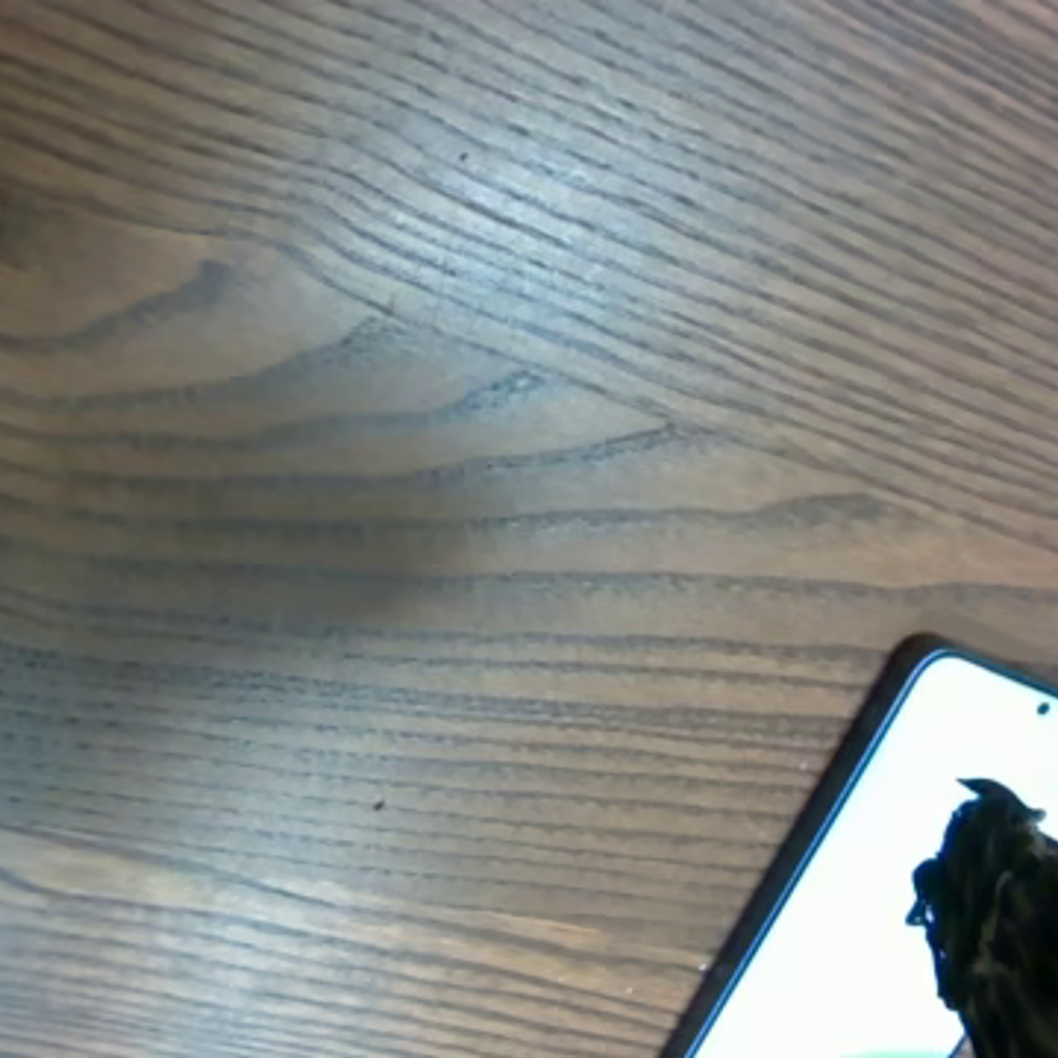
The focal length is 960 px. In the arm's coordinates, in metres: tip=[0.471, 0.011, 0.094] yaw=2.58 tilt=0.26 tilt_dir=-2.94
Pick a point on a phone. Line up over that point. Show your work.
Phone: at (818, 988)
Where the gripper would land: (321, 563)
Gap right in the picture ≈ 0.122 m
Gap up in the picture ≈ -0.117 m
Picture right, in the arm's axes = (cos(yaw), sin(yaw)) = (cos(2.58), sin(2.58)) = (-0.846, 0.533)
Picture up, in the arm's axes = (-sin(yaw), cos(yaw)) = (-0.533, -0.846)
Move = gap right × picture right + gap up × picture up = 0.122 × (-0.846, 0.533) + (-0.117) × (-0.533, -0.846) = (-0.041, 0.164) m
Goal = tip + move = (0.471, 0.011) + (-0.041, 0.164) = (0.430, 0.175) m
Distance to move = √((-0.041)² + 0.164²) = 0.169 m
Already lined up (within 0.02 m)? 0.169 ≥ 0.02, so no
